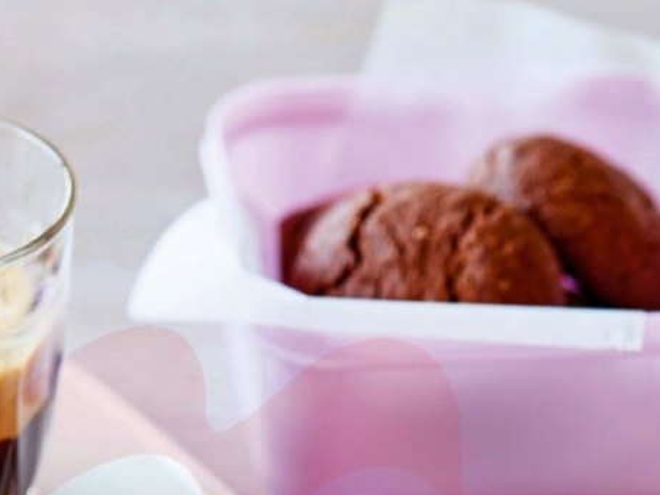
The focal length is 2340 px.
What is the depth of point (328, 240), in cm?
55.8
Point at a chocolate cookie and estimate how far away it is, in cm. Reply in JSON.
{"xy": [425, 250], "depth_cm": 54.2}
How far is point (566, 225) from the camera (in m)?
0.56
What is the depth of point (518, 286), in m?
0.53
